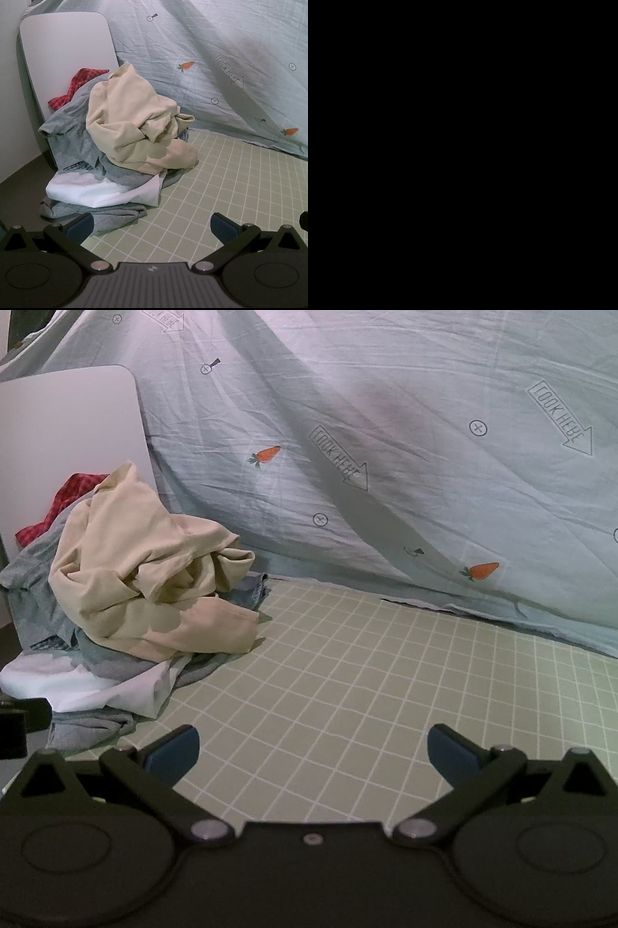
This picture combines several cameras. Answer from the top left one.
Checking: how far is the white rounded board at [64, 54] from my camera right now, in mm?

Close to 444 mm.

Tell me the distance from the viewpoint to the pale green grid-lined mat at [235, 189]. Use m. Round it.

0.44 m.

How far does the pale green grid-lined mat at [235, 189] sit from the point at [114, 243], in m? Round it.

Around 0.34 m.

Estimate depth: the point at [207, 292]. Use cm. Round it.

4 cm.

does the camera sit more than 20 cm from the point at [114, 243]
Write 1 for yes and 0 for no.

1

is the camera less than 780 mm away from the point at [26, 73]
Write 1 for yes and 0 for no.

1

